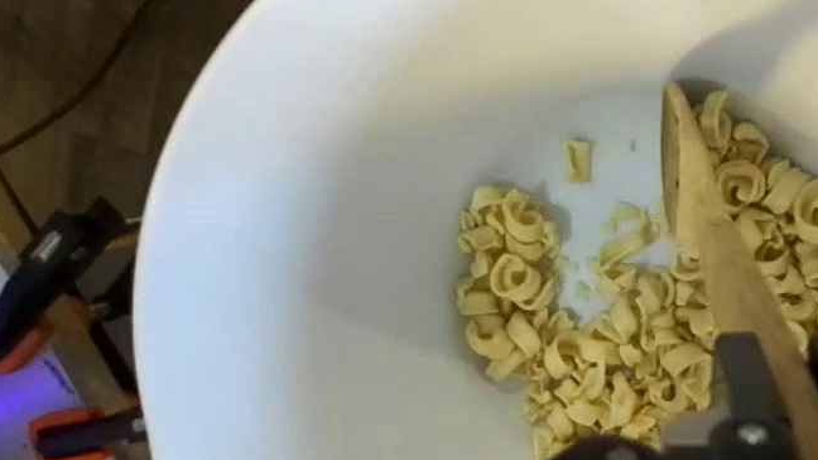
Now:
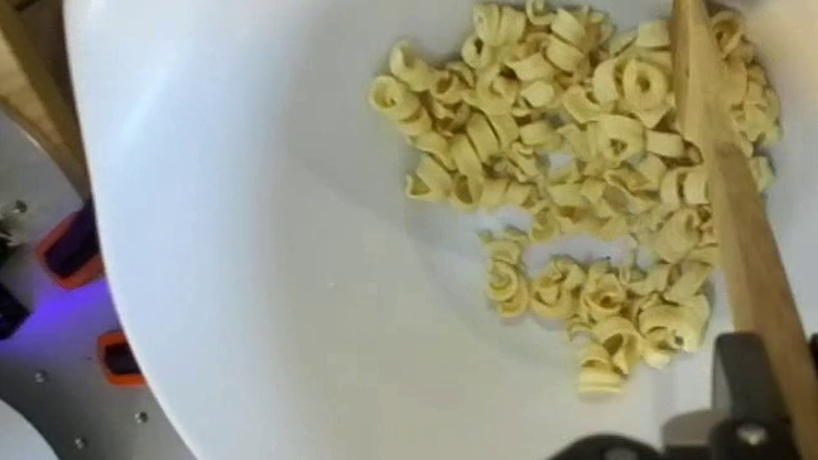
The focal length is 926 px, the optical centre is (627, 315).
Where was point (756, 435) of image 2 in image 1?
on the gripper
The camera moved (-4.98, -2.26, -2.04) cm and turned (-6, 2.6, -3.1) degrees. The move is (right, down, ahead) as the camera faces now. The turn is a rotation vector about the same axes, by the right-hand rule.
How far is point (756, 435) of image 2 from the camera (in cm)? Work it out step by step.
In image 1: it moves with the camera, so can't triangulate
Estimated depth ≈ 12.8 cm
